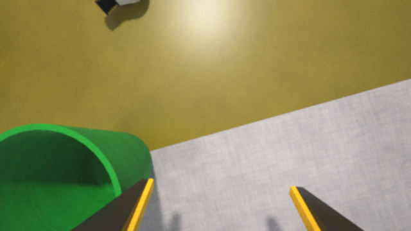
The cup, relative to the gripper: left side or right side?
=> left
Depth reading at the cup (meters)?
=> around 0.151 m
